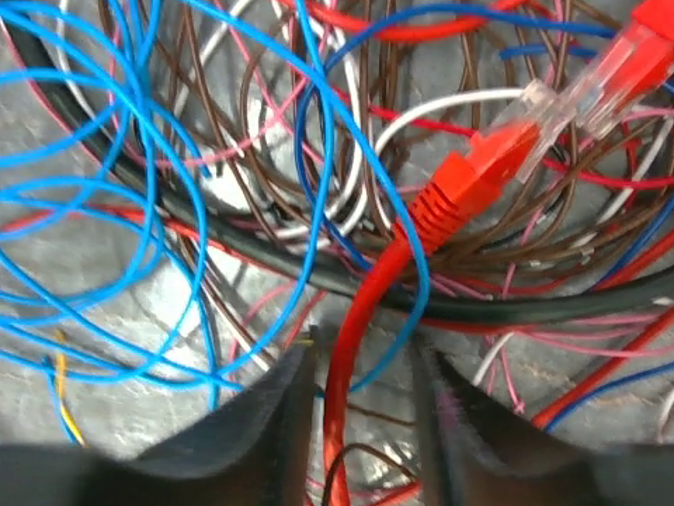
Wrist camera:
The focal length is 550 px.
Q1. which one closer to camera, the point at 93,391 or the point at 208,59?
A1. Closer: the point at 208,59

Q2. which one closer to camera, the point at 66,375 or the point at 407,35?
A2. Closer: the point at 407,35

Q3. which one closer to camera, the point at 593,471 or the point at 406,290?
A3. Closer: the point at 593,471

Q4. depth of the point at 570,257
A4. 13.6 centimetres from the camera.

